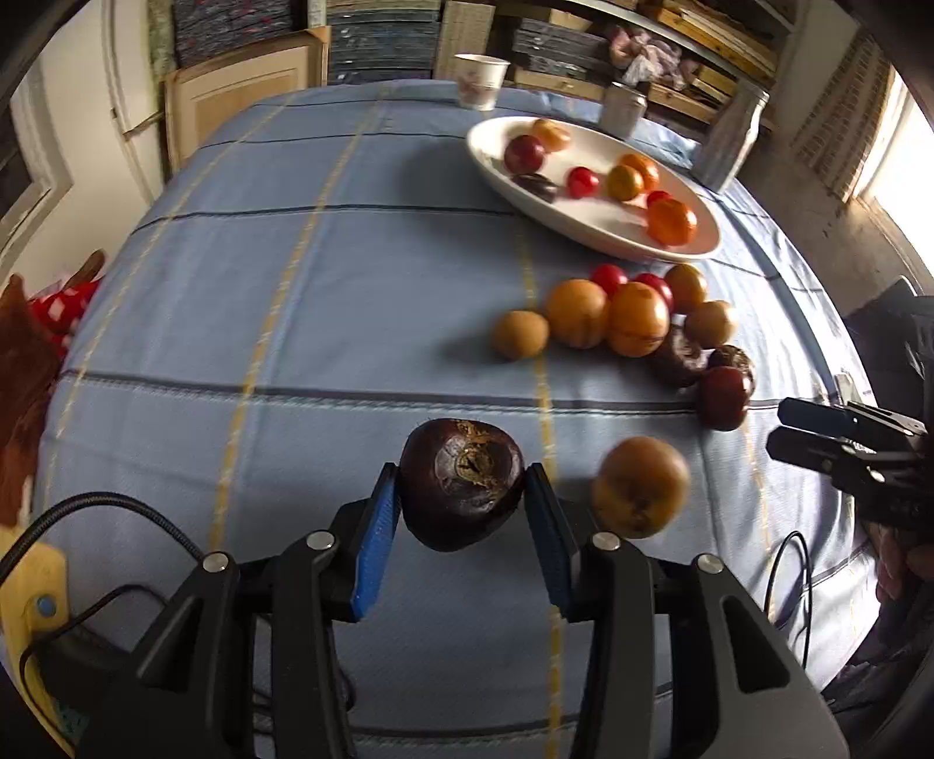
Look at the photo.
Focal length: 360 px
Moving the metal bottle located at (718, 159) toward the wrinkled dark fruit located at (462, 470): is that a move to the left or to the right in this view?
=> Left.
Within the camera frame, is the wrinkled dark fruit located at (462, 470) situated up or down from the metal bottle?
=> Down.
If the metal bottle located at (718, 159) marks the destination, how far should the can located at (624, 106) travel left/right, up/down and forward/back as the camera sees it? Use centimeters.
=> Right by 14.9 cm, down by 7.3 cm, back by 1.5 cm.
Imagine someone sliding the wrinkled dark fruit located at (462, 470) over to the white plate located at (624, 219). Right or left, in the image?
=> Right.
